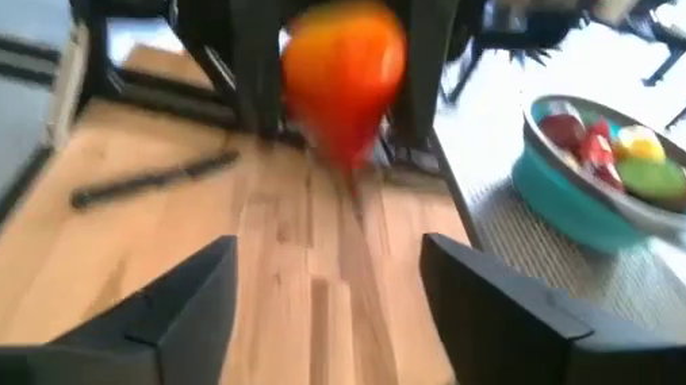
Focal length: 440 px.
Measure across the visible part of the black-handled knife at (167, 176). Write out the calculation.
Physical size ≈ 20.3 cm
Opposite edges: (70, 201), (234, 160)
Size in pixels = √((234 - 70)² + (201 - 160)²) = 169 px
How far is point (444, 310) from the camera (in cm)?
9.3
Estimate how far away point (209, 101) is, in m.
0.641
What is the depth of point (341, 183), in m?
0.612
